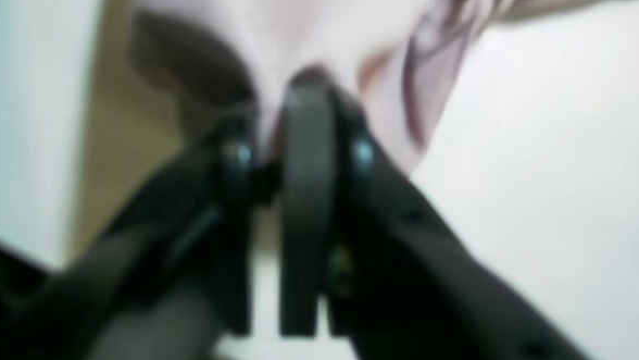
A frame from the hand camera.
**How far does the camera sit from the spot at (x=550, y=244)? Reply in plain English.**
It's roughly 21.5 centimeters from the lens.

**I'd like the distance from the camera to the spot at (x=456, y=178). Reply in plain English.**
Estimated at 21.5 centimeters.

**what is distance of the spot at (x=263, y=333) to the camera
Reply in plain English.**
Its depth is about 20.2 centimeters.

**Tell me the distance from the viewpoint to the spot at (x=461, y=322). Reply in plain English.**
Roughly 6.8 centimeters.

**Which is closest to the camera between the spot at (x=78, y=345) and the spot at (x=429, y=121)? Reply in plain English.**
The spot at (x=78, y=345) sits closer.

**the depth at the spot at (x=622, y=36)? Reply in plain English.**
Looks like 22.2 centimeters.

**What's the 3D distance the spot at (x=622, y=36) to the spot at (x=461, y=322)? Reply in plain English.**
19.4 centimeters or so.

